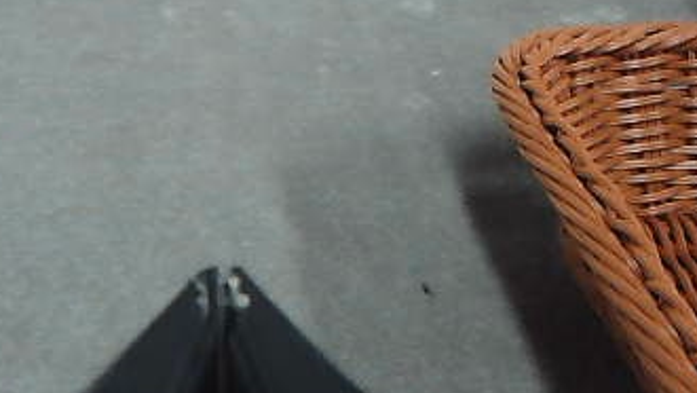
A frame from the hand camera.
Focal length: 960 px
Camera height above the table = 8.4 inches
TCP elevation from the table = 4.7 inches
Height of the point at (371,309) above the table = 0.0 inches
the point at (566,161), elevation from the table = 2.6 inches
